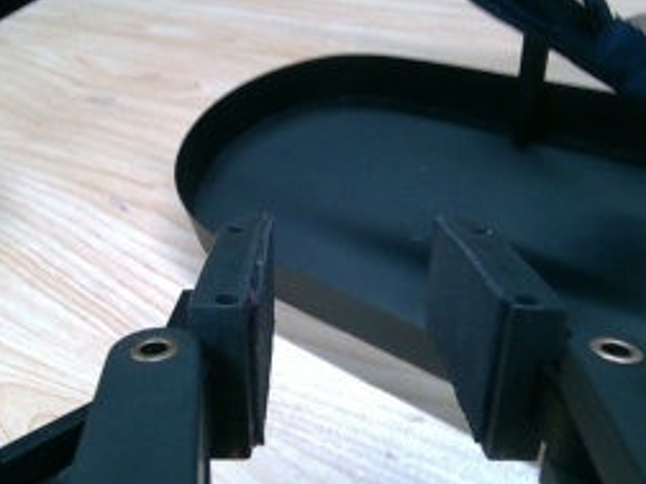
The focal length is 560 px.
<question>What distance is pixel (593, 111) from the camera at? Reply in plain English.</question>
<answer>The camera is 26 cm from pixel (593, 111).</answer>
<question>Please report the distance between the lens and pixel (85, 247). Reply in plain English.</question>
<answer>28 cm, roughly.</answer>
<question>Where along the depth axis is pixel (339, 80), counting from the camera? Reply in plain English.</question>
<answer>About 33 cm.</answer>
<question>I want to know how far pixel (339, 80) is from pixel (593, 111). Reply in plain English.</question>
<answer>approx 14 cm</answer>
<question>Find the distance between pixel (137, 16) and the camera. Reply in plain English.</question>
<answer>I'd estimate 48 cm.</answer>
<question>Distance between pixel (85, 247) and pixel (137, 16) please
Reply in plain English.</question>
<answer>I'd say 29 cm.</answer>
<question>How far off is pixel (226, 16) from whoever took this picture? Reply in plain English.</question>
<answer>Pixel (226, 16) sits about 45 cm away.</answer>
